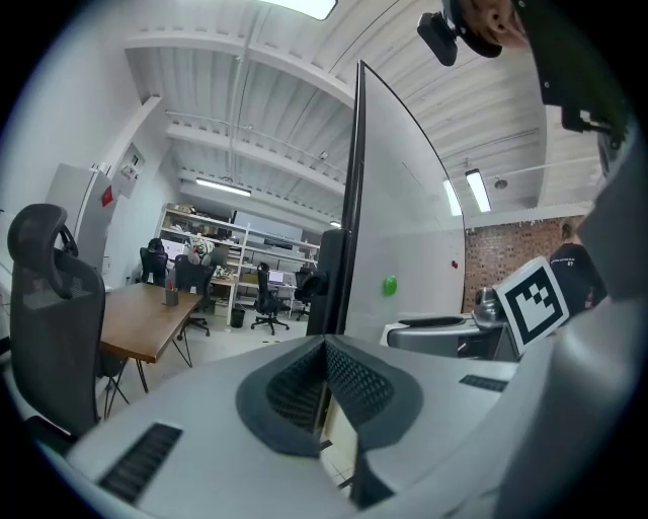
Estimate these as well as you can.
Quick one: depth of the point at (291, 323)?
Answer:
Roughly 3.12 metres
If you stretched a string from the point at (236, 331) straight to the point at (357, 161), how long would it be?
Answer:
Roughly 2.83 metres
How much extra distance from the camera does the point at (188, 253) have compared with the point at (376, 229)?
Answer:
Roughly 1.26 metres
